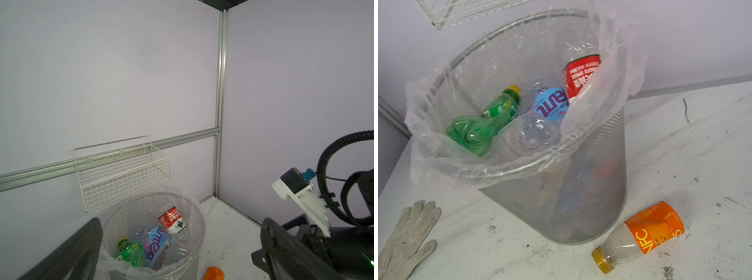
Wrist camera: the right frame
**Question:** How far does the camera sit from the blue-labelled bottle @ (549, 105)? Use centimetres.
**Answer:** 33.7

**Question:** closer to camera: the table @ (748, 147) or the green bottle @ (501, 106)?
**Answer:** green bottle

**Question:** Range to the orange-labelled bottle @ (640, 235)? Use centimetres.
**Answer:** 36.9

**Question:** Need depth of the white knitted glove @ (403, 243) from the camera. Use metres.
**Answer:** 0.568

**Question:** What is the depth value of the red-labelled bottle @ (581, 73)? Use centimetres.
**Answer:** 29.9

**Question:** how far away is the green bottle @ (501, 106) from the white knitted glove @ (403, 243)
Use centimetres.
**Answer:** 43.8

